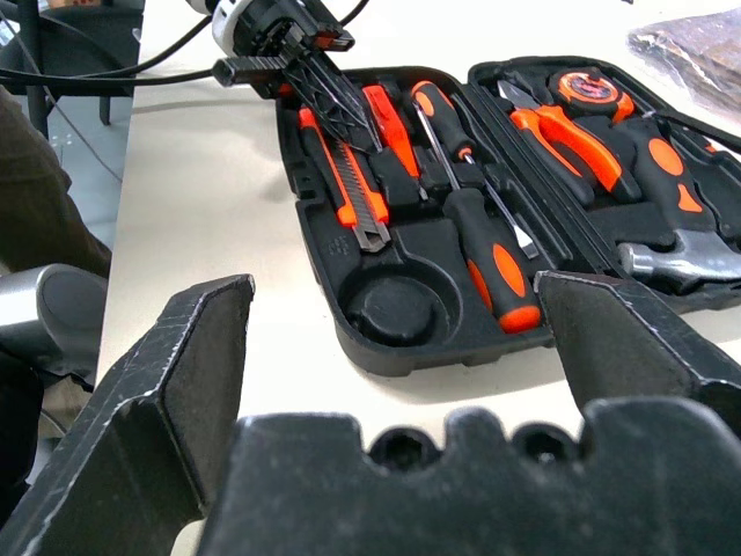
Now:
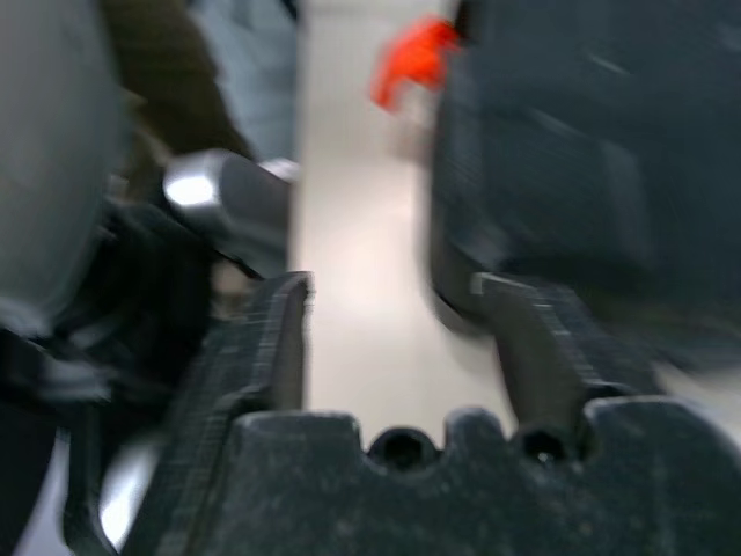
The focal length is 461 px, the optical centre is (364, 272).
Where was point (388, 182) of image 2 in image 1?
hidden
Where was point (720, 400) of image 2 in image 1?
hidden
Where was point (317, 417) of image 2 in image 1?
on the gripper
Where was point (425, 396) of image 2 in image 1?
hidden
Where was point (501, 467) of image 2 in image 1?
on the gripper
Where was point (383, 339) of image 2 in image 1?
hidden
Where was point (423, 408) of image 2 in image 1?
hidden
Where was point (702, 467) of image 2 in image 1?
on the gripper
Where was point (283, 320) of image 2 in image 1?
on the gripper
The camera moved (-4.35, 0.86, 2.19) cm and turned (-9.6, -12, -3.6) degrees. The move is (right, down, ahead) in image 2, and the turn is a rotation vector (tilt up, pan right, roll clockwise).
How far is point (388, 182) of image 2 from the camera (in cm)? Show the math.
Match in image 1: hidden, so can't triangulate
Estimated depth ≈ 22.4 cm
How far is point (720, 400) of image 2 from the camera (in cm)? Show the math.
Match in image 1: hidden, so can't triangulate
Estimated depth ≈ 16.3 cm
